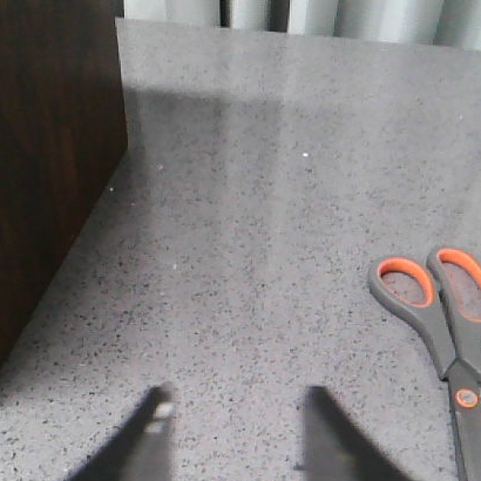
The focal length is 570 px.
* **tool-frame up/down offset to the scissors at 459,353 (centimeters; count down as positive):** 8.5
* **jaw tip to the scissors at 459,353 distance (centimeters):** 23.6
